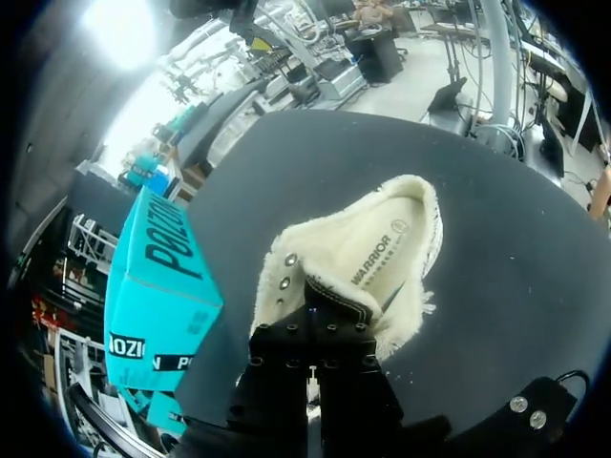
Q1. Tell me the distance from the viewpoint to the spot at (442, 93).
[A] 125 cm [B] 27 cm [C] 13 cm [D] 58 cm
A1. D

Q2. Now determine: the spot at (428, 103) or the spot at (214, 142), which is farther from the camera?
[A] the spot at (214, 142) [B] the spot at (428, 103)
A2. B

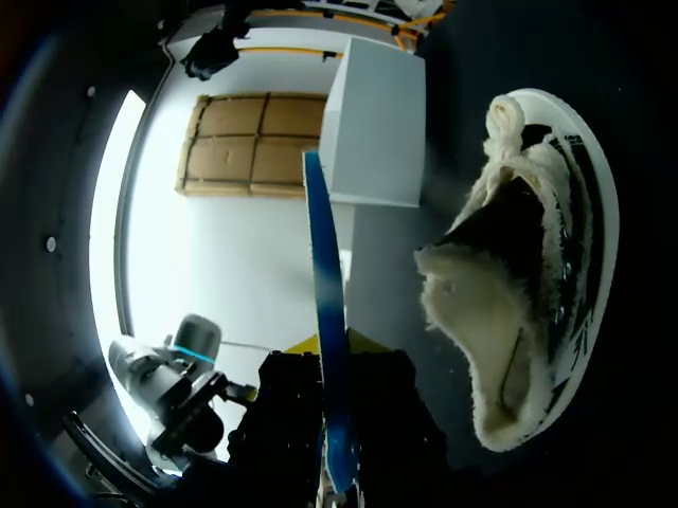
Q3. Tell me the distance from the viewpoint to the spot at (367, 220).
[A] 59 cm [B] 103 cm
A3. A

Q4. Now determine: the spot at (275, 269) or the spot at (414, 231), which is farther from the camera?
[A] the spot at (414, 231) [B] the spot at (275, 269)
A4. B

